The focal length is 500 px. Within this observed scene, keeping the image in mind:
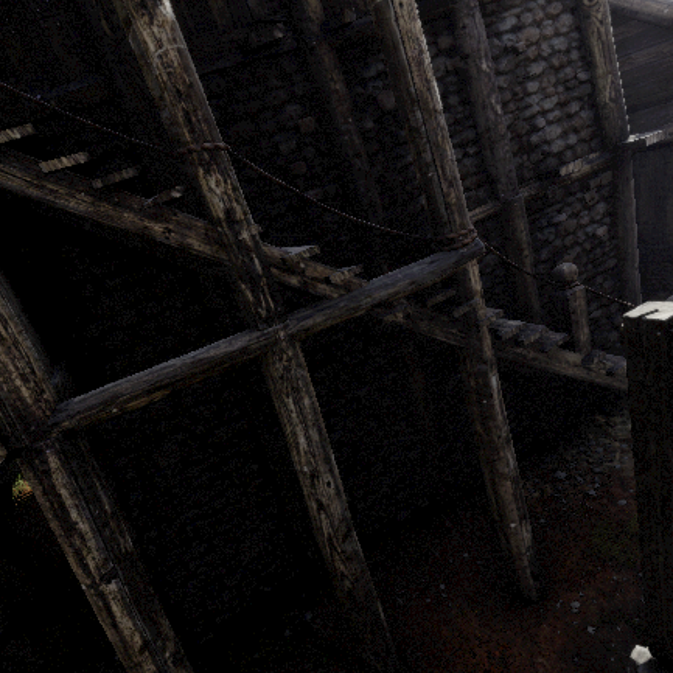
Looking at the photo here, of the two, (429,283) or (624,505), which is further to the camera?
(624,505)

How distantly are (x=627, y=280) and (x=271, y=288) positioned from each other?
317 inches

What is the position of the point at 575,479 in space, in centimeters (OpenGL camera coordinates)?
(424, -262, -898)

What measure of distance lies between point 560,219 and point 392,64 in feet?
16.2

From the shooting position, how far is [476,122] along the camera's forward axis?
8174mm

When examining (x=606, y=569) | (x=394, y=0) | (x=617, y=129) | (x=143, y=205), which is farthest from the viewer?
(x=617, y=129)

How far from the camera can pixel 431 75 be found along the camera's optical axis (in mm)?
5275

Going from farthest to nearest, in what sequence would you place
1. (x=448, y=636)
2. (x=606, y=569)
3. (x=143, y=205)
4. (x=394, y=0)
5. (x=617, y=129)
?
(x=617, y=129) → (x=606, y=569) → (x=448, y=636) → (x=394, y=0) → (x=143, y=205)

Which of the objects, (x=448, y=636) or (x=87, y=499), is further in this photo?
(x=448, y=636)

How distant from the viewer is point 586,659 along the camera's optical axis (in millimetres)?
6050

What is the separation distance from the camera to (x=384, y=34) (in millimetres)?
5166

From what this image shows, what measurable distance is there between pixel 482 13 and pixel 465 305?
195 inches

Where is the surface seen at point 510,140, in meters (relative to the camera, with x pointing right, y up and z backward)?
(2.69, 2.99, -8.51)

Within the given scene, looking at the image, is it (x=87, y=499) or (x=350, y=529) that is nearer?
(x=87, y=499)

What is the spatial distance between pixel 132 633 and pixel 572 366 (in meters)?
6.04

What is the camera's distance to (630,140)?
909 cm

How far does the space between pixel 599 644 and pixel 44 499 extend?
6.81 meters

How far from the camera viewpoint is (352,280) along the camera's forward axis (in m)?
5.21

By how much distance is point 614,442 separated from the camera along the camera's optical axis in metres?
9.63

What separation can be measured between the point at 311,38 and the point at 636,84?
8754 mm

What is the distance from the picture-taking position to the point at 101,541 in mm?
4273

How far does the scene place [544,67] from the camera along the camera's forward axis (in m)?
8.63

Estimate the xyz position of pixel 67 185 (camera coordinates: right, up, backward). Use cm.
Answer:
(-219, 119, -406)
